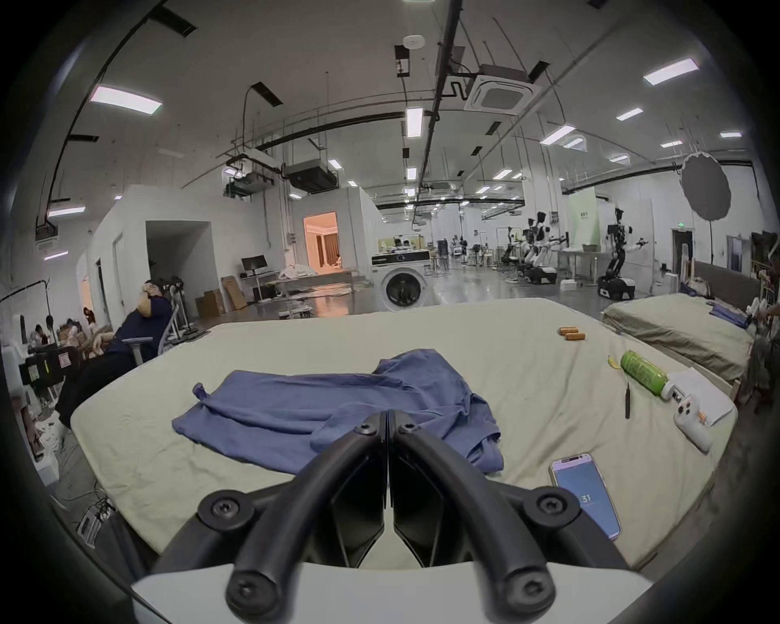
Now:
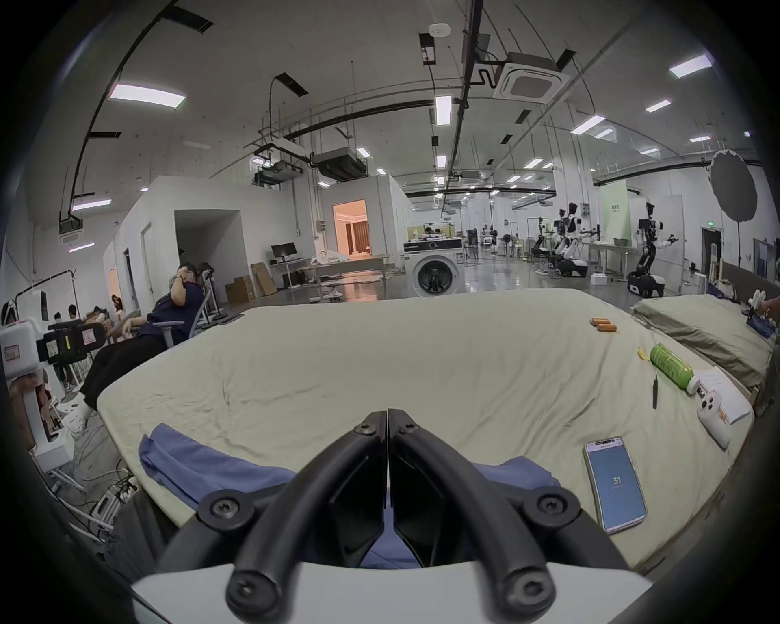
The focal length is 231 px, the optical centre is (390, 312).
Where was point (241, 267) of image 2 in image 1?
[211, 280]
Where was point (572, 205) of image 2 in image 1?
[540, 214]
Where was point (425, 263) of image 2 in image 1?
[393, 275]
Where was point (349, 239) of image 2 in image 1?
[319, 251]
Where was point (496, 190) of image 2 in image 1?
[466, 201]
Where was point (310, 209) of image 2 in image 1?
[280, 221]
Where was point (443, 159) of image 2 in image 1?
[413, 170]
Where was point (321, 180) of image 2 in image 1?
[292, 192]
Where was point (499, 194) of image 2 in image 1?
[469, 205]
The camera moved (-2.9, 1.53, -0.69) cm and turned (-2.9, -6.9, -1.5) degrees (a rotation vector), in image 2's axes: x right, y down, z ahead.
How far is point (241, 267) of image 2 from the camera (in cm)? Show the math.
Same point in image 1: (211, 280)
Lens distortion: too large to triangulate
Depth by eye ≈ 510.1 cm
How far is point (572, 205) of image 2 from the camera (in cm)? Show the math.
Same point in image 1: (540, 214)
Lens distortion: too large to triangulate
Depth by eye ≈ 345.1 cm
